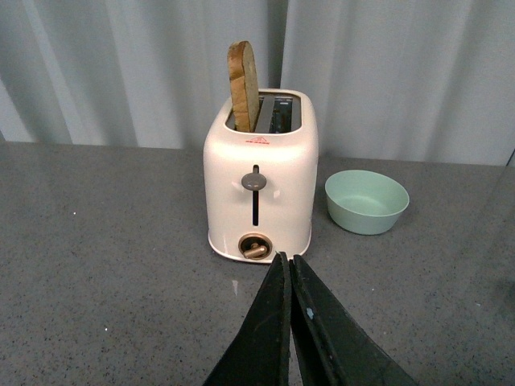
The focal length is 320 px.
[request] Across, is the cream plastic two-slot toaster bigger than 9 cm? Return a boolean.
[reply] True
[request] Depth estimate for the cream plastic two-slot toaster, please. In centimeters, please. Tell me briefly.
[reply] Somewhere near 31.6 cm.
